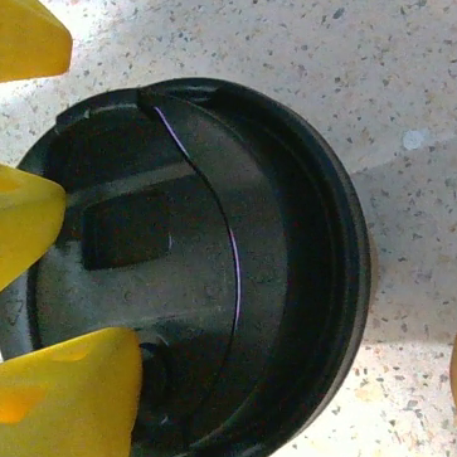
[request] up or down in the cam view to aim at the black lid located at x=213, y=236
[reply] up
